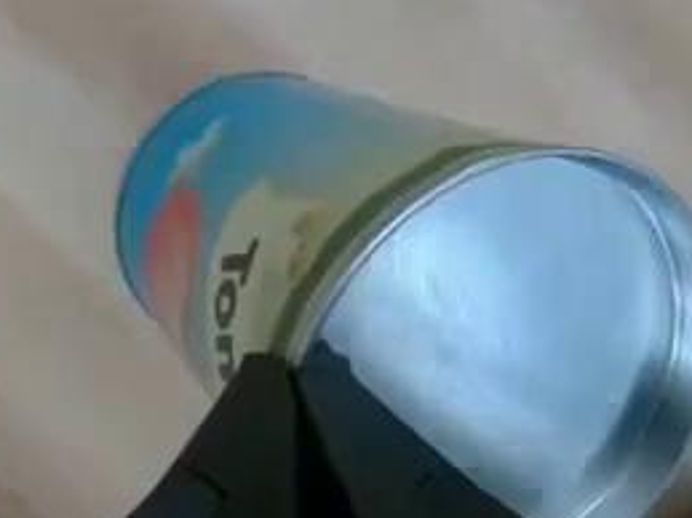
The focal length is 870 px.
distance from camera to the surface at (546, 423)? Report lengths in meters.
0.136 meters.
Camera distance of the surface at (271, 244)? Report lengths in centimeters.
12.6 centimeters.
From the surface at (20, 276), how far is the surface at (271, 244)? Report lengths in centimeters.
14.6 centimeters.
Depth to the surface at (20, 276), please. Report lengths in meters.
0.244 meters.
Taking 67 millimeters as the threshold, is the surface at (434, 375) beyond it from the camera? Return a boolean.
True
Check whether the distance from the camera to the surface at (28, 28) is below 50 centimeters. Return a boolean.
True
